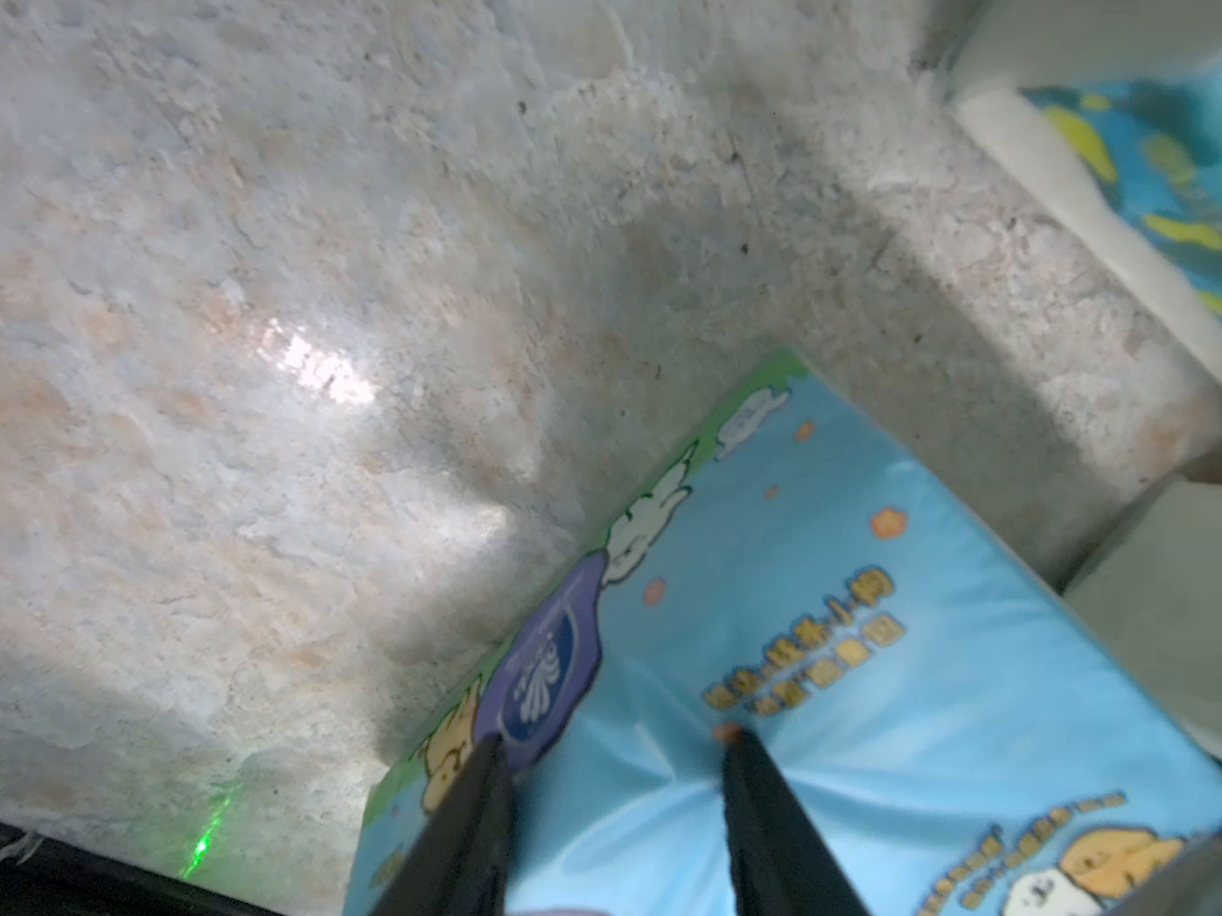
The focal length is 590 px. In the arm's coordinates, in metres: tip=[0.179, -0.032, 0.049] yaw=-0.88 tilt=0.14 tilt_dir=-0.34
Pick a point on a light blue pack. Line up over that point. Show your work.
Light blue pack: at (874, 656)
Where the gripper would land: (613, 753)
Gap right in the image ~ 0.036 m
Gap up in the image ~ 0.022 m
Image right, in the arm's axes = (cos(yaw), sin(yaw)) = (cos(-0.88), sin(-0.88)) = (0.637, -0.771)
Image up, in the arm's axes = (-sin(yaw), cos(yaw)) = (0.771, 0.637)
Move = gap right * image right + gap up * image up = 0.036 * (0.637, -0.771) + 0.022 * (0.771, 0.637) = (0.040, -0.014) m
Target = tip + move = (0.179, -0.032) + (0.040, -0.014) = (0.219, -0.046) m
Length of the move = sqrt(0.040**2 + (-0.014)**2) = 0.042 m
Lined up already (within 0.02 m)? 0.042 >= 0.02, so no
